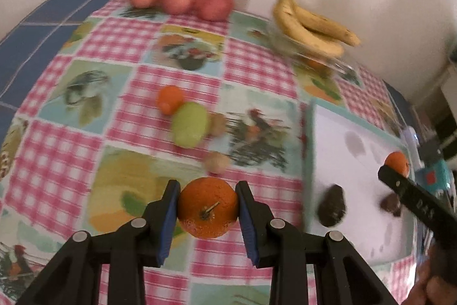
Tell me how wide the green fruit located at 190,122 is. 4.0 cm
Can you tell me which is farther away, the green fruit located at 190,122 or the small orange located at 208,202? the green fruit
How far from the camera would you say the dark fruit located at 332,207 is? 18.7 cm
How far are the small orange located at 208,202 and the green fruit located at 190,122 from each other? 12.0 cm
